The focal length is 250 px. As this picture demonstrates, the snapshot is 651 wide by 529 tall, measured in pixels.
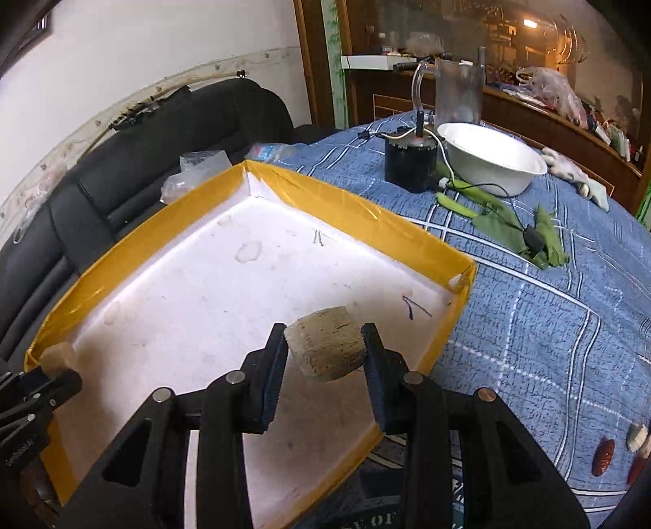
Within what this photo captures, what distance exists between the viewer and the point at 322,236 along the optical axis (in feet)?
0.670

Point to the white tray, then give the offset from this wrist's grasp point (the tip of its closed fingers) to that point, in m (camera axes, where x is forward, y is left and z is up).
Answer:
(338,204), offset (0.056, -0.011, 0.085)

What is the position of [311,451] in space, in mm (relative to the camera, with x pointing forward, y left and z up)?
(104, 5, -95)

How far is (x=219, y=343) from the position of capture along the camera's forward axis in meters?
0.150

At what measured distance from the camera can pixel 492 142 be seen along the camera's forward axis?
256 millimetres

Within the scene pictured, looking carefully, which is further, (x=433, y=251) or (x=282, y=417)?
(x=433, y=251)

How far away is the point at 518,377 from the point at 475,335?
0.145 feet

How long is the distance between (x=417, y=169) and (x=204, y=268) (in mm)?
220

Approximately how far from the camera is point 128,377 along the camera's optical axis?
0.131 m

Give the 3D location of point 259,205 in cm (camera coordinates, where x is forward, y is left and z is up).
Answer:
(24.0, 6.2, 6.3)

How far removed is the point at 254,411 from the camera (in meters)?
0.064

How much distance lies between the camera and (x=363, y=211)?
0.172 m

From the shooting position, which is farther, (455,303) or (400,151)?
(400,151)

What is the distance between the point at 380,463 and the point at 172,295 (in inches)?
7.43

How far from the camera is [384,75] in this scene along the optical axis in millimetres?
703

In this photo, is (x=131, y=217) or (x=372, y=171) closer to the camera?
(x=372, y=171)

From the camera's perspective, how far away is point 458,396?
0.220 ft

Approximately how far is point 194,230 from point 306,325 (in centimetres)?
17.5
